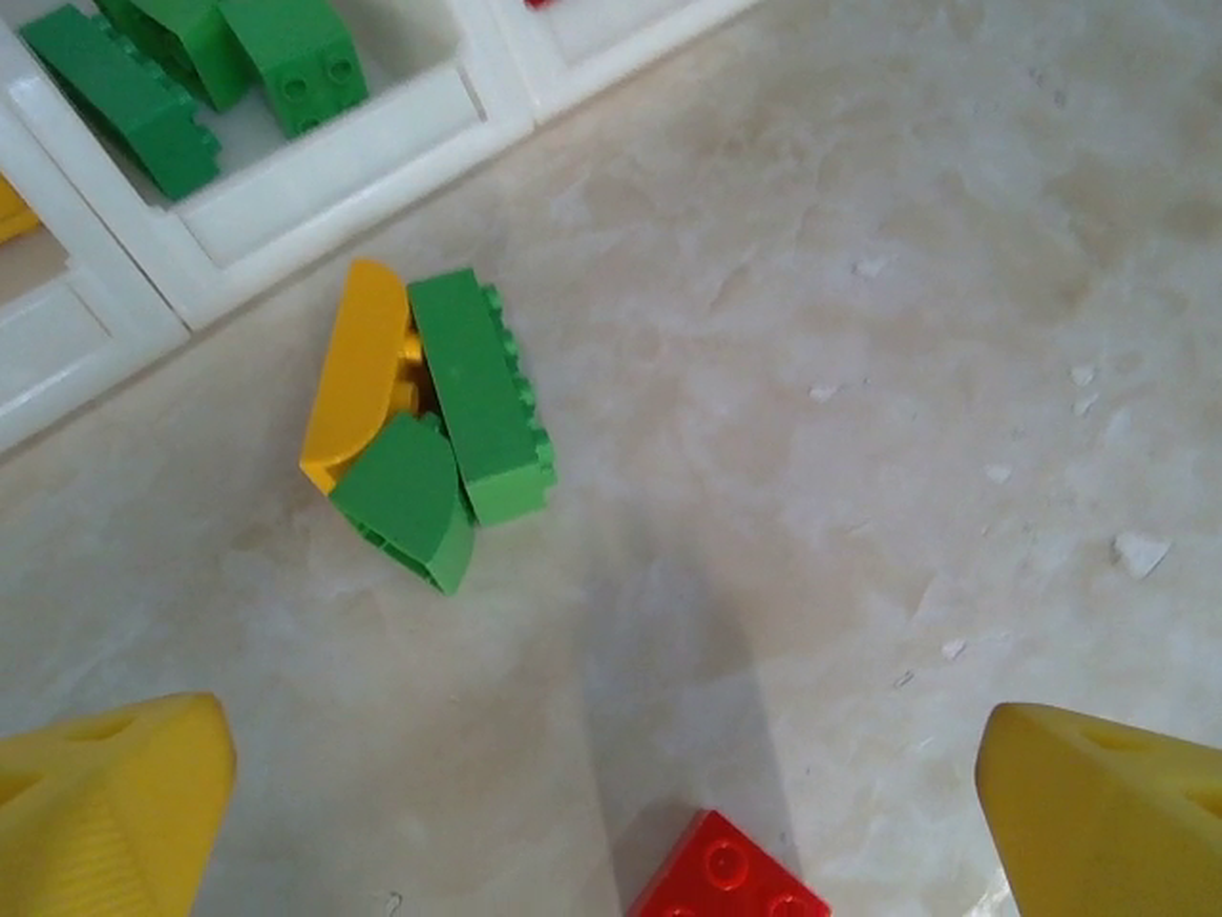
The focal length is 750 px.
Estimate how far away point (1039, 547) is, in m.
0.21
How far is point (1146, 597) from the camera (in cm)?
20.3
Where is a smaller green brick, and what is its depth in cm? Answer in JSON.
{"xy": [401, 495], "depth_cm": 18.1}
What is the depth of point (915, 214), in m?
0.26
